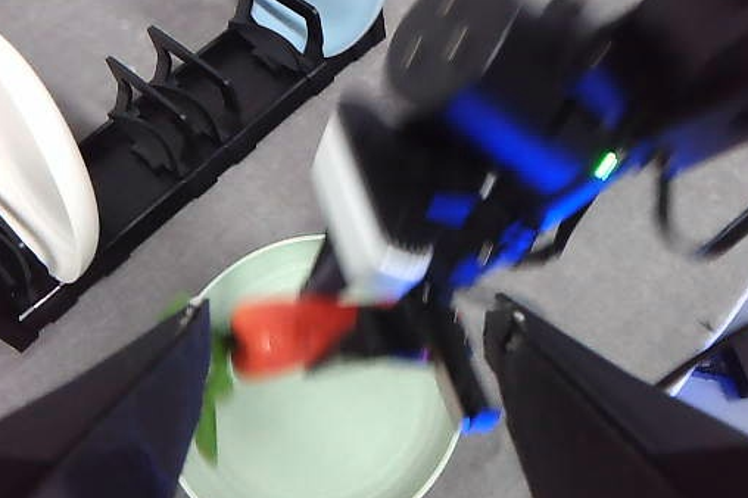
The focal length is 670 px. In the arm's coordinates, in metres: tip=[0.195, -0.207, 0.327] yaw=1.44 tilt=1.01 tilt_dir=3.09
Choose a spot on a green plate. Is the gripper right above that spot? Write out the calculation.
Green plate: at (332, 448)
Going straight down, the gripper lands: below the image
Offset right in the image ~ -0.057 m
Offset up in the image ~ 0.064 m
Image right, in the arm's axes = (cos(yaw), sin(yaw)) = (cos(1.44), sin(1.44)) = (0.130, 0.991)
Image up, in the arm's axes = (-sin(yaw), cos(yaw)) = (-0.991, 0.130)
Move = offset right * image right + offset up * image up = -0.057 * (0.130, 0.991) + 0.064 * (-0.991, 0.130) = (-0.071, -0.048) m
Goal = tip + move = (0.195, -0.207) + (-0.071, -0.048) = (0.124, -0.255) m
Distance to move = sqrt((-0.071)**2 + (-0.048)**2) = 0.086 m
Lined up (within 0.02 m)? 0.086 >= 0.02, so no
